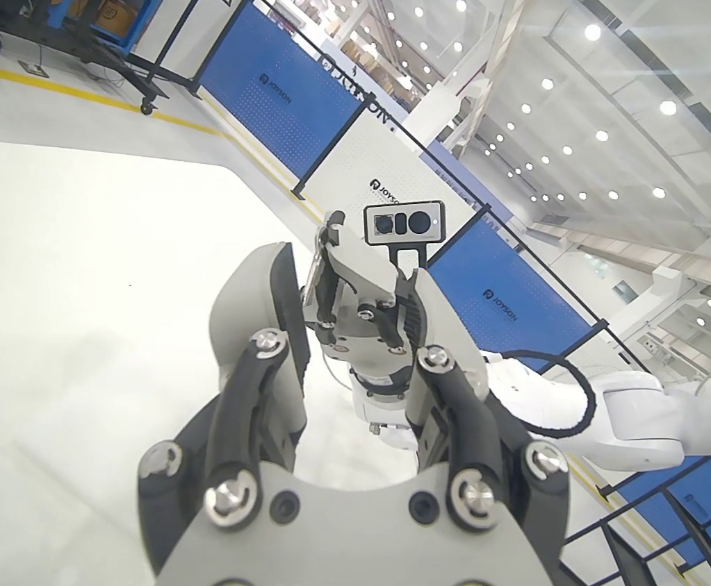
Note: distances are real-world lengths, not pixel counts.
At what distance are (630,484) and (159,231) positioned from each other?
4.951 metres

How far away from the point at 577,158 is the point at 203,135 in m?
5.903

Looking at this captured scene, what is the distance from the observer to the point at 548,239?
6.355 m

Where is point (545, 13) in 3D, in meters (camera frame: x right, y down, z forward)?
(2.445, -3.587, 3.855)

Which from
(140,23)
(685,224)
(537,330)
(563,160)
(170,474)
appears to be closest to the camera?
(170,474)

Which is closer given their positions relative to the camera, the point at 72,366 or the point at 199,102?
the point at 72,366

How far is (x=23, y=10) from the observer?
66.42 inches

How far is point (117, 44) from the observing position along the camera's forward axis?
224.2 cm

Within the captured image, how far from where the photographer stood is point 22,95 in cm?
138.6

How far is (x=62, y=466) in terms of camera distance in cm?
19.6

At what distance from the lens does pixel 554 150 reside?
18.714 feet

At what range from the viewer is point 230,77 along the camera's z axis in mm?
2958

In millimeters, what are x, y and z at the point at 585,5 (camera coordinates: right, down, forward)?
(2680, -3348, 3418)

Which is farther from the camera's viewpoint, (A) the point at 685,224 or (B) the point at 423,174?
(A) the point at 685,224

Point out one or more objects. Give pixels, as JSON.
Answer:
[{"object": "key", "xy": [314, 278]}]

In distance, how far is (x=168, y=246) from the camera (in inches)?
15.47

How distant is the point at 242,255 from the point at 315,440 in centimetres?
28.6

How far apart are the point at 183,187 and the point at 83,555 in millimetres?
464
